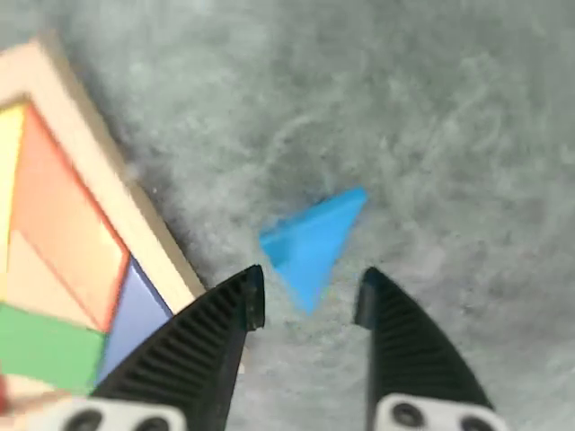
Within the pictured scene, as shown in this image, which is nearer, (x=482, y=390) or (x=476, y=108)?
(x=482, y=390)

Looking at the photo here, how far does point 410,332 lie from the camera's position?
97 mm

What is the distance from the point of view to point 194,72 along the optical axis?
10.9 cm

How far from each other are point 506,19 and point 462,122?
27 millimetres

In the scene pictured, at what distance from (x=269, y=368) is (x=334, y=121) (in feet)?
0.33

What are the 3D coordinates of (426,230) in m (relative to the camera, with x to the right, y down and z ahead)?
(0.042, 0.005, 0.130)

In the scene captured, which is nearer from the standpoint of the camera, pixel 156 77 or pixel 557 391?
pixel 156 77

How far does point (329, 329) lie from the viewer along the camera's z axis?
5.95 inches

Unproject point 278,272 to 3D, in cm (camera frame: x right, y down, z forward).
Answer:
(-0.6, 1.8, 12.7)

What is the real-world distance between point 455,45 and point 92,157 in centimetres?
10.1

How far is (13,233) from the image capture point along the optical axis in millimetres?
123

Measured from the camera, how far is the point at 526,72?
0.11 m

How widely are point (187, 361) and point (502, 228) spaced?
10.2cm

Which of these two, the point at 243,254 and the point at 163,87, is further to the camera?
the point at 243,254

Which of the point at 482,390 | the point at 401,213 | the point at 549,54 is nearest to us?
the point at 482,390

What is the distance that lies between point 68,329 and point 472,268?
13.9 cm

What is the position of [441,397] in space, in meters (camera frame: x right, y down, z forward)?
(0.028, 0.035, 0.079)

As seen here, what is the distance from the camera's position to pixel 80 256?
126 millimetres

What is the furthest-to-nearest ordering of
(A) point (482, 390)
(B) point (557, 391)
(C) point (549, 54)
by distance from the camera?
(B) point (557, 391)
(C) point (549, 54)
(A) point (482, 390)

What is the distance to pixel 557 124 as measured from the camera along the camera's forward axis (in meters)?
0.11

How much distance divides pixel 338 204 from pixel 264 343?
0.222ft

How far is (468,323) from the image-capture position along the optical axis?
14.8 centimetres

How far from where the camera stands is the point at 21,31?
106 millimetres
